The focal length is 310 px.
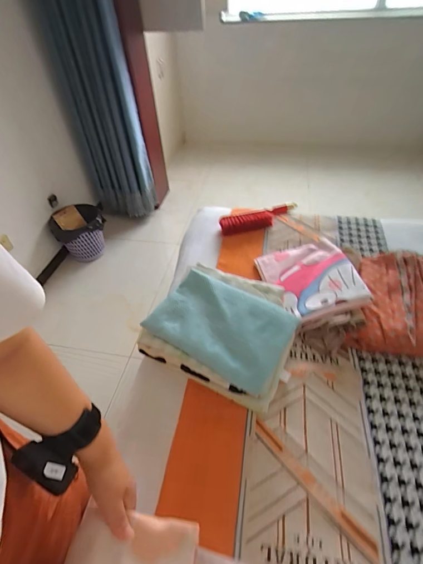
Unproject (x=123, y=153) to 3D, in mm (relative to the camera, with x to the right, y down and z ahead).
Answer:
(-456, -667, 1612)

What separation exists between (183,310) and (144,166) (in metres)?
1.258

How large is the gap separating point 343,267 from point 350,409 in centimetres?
33.9

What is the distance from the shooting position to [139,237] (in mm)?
1838

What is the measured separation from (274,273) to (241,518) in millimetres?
549

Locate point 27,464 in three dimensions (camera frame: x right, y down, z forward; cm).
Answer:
(-20.5, 20.3, 34.5)

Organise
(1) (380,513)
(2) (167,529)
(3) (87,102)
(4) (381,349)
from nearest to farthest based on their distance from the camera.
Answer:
(2) (167,529) < (1) (380,513) < (4) (381,349) < (3) (87,102)

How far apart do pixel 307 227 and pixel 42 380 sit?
2.901 feet

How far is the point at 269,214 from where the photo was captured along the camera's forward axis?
3.277 ft

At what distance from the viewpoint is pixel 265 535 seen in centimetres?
48.0

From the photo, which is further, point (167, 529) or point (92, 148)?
point (92, 148)

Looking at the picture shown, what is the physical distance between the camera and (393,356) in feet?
2.239

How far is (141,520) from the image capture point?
1.396ft

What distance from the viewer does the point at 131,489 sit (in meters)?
0.430

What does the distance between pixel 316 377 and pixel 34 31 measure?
156.0 cm

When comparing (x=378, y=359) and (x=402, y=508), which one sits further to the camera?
(x=378, y=359)

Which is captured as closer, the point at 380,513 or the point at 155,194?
the point at 380,513

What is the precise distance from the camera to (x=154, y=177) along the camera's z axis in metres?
1.740

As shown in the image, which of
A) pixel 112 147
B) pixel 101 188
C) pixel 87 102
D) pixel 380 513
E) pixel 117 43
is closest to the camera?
pixel 380 513

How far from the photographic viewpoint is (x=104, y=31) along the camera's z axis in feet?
3.812

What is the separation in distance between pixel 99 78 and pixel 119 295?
0.982 metres

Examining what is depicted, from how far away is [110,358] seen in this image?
4.276 ft

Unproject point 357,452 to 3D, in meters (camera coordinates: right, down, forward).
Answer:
(0.264, 0.308, 0.560)
